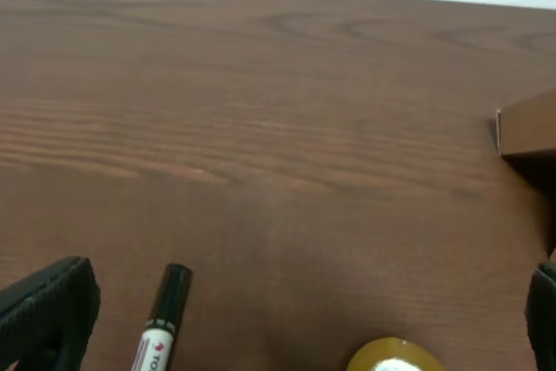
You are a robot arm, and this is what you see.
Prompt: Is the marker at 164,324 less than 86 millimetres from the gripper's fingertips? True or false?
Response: False.

